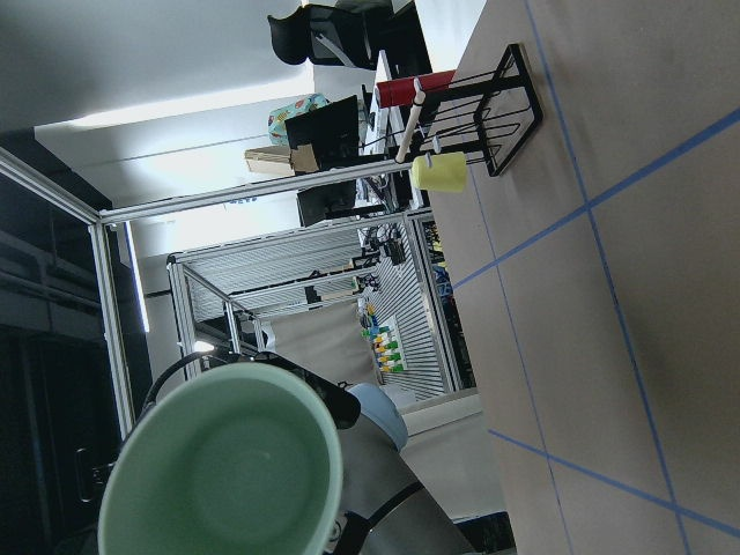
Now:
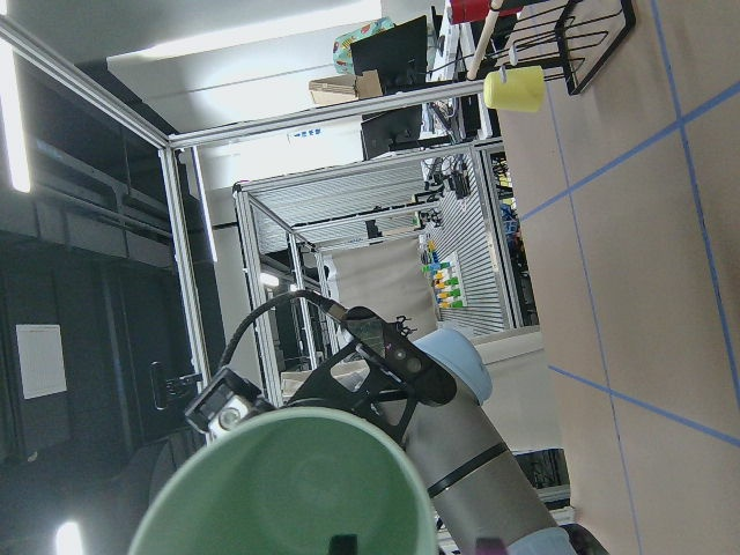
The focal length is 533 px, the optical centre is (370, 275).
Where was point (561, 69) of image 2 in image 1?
[481, 154]
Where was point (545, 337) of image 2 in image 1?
[482, 399]
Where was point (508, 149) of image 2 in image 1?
[438, 223]
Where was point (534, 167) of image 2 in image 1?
[463, 238]
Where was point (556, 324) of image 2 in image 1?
[492, 386]
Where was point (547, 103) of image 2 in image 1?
[471, 183]
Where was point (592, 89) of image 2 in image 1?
[510, 172]
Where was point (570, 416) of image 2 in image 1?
[512, 480]
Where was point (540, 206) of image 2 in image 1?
[471, 275]
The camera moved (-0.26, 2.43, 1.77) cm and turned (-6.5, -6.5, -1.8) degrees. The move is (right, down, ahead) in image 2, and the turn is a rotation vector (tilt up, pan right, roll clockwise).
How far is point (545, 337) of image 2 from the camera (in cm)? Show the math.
Same point in image 1: (482, 399)
Lens distortion: small
Corrected for the turn = (482, 399) rotated by (6.5, 6.5, 1.8) degrees = (541, 344)
Shift in y = 344 − 337 = 7 px, too small to triangulate
Depth by eye ≈ 140.3 cm
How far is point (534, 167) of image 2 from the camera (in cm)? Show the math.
Same point in image 1: (463, 238)
Lens distortion: small
Corrected for the turn = (463, 238) rotated by (6.5, 6.5, 1.8) degrees = (531, 179)
Shift in y = 179 − 167 = 12 px
Pixels from centre = 179 − 275 = -96 px
Depth = (focal length × move down − pixels from centre × move ahead) / shift = (533 × 2.43 − (-96) × 1.77) / 12 = (1295.19 − (-169.92)) / 12 = 1465.11 / 12 = 122.1 cm
